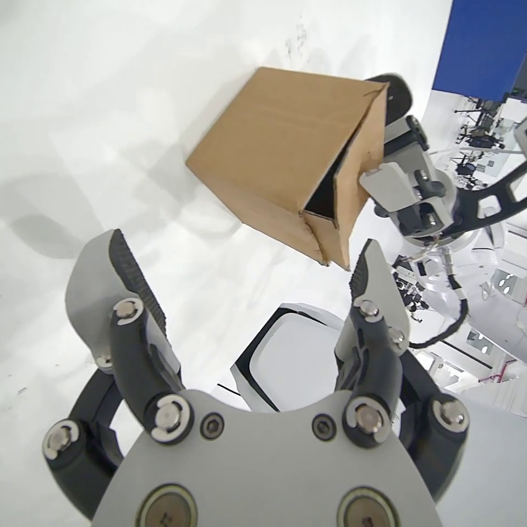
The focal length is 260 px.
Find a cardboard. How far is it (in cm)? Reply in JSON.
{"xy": [285, 157], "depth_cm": 12.5}
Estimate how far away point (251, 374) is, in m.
0.49
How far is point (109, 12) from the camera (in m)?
0.09
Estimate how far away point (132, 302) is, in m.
0.08
